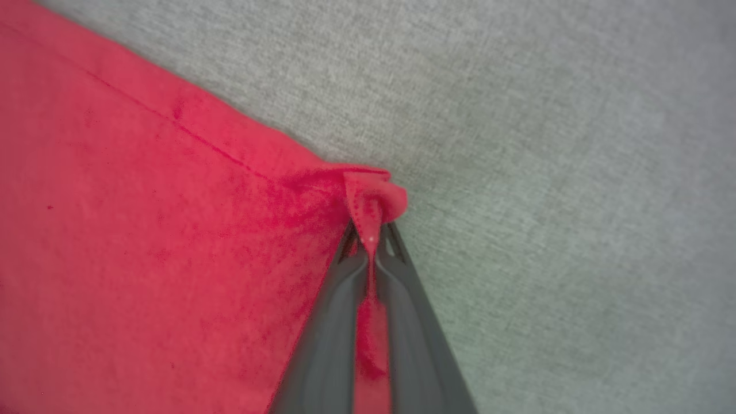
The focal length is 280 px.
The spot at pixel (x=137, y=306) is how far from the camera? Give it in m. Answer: 0.099 meters
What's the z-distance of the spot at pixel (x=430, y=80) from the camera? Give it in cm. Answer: 9.2 centimeters
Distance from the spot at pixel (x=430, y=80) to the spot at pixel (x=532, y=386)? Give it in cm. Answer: 12.5 centimeters
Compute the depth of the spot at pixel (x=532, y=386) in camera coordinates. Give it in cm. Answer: 11.0 centimeters
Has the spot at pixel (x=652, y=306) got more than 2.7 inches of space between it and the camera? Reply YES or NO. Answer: YES
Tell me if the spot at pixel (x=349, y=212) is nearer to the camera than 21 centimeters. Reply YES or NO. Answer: YES
